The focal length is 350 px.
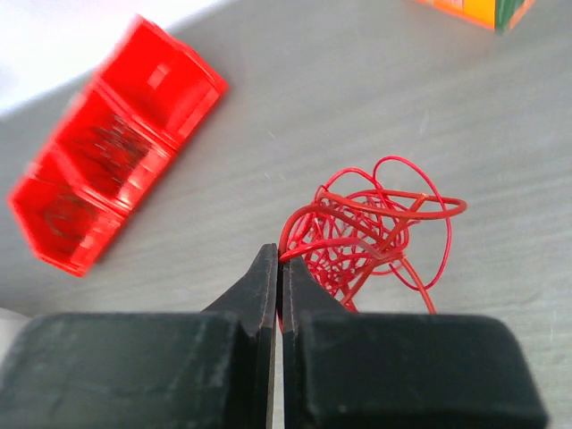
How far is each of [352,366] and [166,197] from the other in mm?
528

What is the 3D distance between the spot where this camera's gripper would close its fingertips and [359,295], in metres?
0.252

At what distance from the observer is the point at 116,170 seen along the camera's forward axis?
22.34 inches

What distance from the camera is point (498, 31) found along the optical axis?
38.3 cm

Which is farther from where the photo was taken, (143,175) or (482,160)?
(143,175)

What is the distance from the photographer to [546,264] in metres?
0.318

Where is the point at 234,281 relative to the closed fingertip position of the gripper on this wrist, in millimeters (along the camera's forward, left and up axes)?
(295, 64, -67)

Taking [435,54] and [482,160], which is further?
[435,54]

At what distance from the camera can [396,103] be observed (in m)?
0.412

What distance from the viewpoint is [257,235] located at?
0.446m

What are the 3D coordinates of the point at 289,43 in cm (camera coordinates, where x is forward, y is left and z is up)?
(49.9, -0.3, 24.5)

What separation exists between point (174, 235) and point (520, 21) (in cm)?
49.5

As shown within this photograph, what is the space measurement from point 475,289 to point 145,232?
17.33 inches

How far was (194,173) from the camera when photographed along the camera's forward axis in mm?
512

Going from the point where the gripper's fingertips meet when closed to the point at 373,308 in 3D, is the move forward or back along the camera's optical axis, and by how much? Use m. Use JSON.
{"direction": "forward", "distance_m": 0.220}

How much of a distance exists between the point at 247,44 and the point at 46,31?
38.1 centimetres

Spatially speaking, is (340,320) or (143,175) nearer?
(340,320)

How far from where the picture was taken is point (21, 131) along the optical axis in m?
0.743

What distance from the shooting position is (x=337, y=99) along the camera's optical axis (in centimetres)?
44.5

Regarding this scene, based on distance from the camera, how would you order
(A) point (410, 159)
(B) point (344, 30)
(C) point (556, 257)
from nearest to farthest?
(C) point (556, 257) < (A) point (410, 159) < (B) point (344, 30)

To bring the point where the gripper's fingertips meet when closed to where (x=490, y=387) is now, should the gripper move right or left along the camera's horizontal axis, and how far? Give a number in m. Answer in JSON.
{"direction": "right", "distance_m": 0.021}

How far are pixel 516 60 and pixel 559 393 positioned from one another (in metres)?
0.325

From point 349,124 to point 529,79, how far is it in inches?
7.50

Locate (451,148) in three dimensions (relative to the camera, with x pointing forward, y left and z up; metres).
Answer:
(0.375, -0.177, 0.070)

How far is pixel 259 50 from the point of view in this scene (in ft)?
1.700

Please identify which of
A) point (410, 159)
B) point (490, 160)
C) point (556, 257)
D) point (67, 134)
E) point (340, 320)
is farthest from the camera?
point (67, 134)

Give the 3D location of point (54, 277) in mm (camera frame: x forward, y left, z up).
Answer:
(586, 395, -107)
